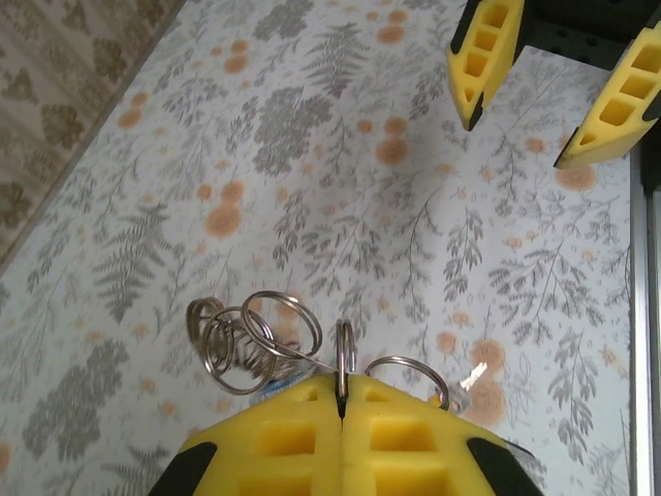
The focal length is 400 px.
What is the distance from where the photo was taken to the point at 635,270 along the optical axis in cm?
37.5

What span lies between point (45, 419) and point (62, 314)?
0.115 m

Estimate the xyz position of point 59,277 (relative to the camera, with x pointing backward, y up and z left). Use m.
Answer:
(-0.494, -0.036, 0.341)

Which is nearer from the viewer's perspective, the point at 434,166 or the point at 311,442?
the point at 311,442

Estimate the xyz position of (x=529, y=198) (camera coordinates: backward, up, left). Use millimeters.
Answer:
(-427, 53, -209)

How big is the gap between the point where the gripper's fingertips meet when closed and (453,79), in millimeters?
176

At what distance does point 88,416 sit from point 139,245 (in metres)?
0.197

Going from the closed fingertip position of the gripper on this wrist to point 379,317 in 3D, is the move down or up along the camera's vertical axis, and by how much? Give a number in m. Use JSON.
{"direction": "down", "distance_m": 0.034}

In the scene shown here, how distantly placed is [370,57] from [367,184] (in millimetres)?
220

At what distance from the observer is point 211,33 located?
0.666m

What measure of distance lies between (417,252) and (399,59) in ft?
0.983

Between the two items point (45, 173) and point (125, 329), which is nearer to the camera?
point (125, 329)

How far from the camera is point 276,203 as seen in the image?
1.591 ft

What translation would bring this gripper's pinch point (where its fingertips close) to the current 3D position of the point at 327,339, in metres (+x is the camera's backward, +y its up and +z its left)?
(-0.305, -0.055, 0.008)

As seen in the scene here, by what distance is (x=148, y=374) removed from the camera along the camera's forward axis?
1.366ft

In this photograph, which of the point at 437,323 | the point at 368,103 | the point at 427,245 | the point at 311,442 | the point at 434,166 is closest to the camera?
the point at 311,442

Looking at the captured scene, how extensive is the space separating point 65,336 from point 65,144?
1.030ft

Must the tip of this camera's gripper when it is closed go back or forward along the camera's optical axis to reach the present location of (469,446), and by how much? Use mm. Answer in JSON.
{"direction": "back", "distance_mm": 32}

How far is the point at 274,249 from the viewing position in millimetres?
457

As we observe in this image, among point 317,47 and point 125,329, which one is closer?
point 125,329

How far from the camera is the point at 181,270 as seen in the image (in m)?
0.467

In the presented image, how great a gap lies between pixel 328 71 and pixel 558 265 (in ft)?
1.299

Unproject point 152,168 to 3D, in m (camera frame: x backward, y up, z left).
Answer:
(-0.550, 0.109, 0.249)

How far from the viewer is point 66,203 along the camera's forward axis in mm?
551

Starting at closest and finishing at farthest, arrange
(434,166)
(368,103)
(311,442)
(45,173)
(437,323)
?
(311,442) < (437,323) < (434,166) < (368,103) < (45,173)

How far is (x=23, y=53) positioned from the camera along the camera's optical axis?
52.9 centimetres

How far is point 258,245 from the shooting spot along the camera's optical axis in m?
0.463
